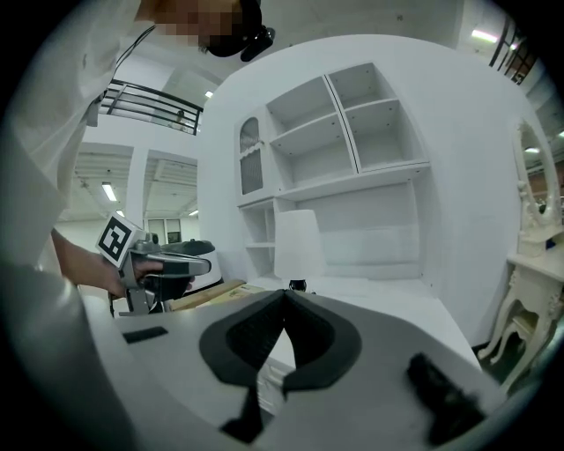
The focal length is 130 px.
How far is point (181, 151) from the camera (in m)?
1.60
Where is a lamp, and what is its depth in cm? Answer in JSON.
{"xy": [295, 247], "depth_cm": 32.9}
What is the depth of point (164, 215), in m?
3.83
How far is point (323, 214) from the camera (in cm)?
79.4
